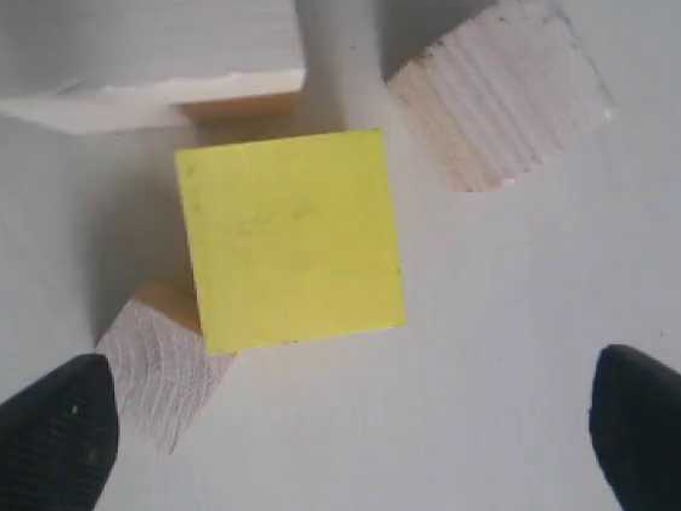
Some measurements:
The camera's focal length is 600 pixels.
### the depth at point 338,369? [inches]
It's roughly 9.4 inches from the lens.

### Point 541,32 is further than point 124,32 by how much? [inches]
1.8 inches behind.

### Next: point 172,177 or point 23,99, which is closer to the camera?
Looks like point 23,99.

